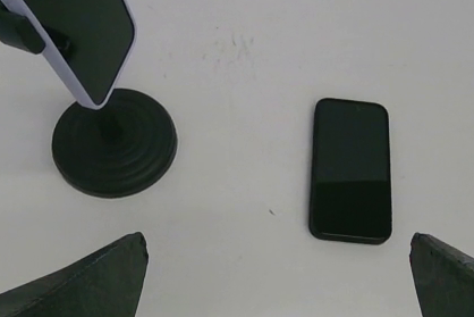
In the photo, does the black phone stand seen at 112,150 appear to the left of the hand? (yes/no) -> yes
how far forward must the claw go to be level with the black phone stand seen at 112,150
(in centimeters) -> 20.3cm
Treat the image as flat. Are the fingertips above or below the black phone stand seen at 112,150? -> below
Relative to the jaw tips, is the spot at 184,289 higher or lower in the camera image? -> lower
